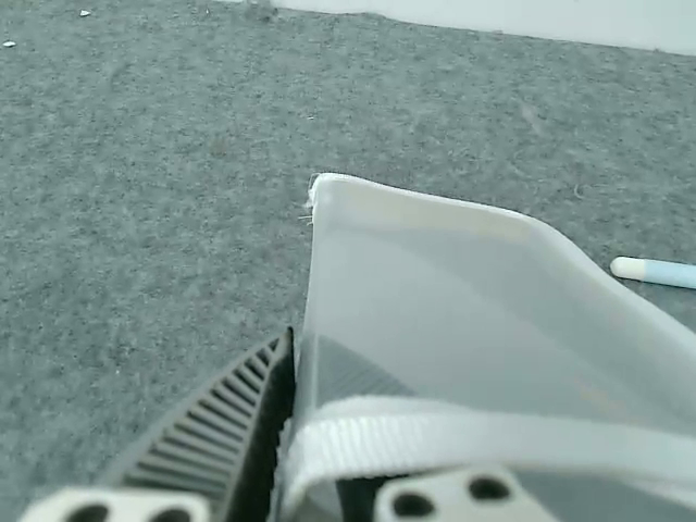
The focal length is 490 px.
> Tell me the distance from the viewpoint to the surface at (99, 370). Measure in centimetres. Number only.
23.4
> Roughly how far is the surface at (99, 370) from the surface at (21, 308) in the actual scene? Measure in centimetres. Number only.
6.5
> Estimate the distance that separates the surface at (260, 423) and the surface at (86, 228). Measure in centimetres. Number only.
23.9
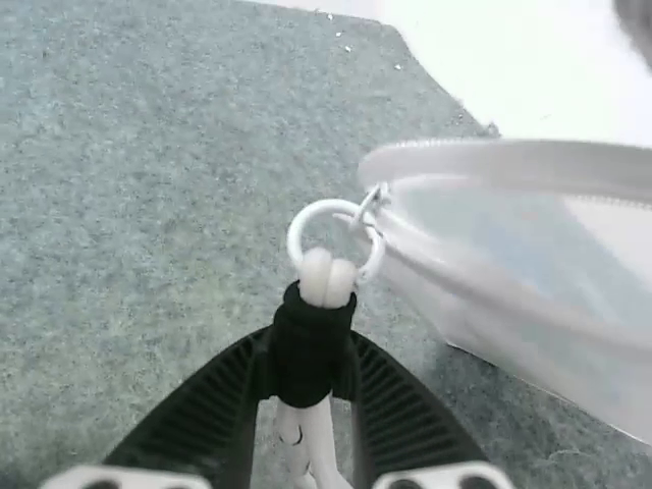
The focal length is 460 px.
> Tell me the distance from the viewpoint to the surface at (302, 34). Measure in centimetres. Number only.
42.9
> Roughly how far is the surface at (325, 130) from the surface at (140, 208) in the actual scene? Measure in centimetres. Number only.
15.6
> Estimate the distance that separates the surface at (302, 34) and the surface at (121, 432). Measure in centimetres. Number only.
36.9
